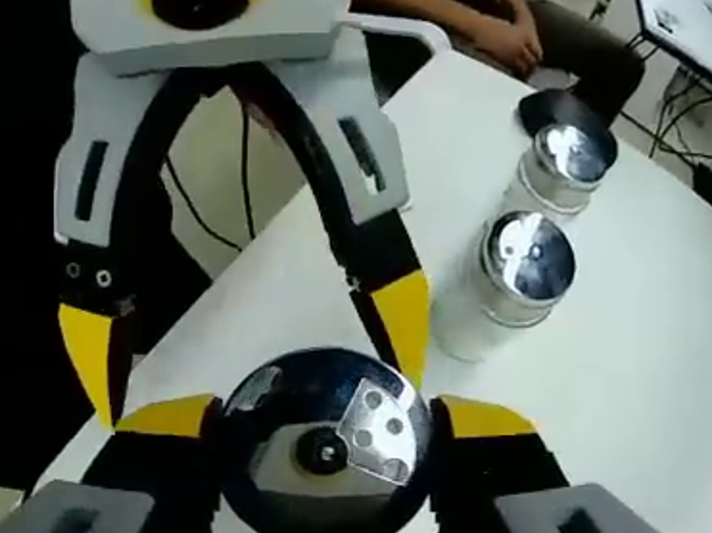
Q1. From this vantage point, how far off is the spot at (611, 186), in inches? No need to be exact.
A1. Approximately 12 inches.

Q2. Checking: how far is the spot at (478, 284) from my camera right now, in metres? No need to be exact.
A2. It's 0.16 metres away.

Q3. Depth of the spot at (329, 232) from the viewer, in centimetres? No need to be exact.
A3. It's about 14 centimetres away.

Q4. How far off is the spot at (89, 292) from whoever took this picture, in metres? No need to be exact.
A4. About 0.11 metres.

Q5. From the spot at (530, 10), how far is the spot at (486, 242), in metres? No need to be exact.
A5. My estimate is 0.84 metres.

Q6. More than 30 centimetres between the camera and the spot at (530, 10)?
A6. yep

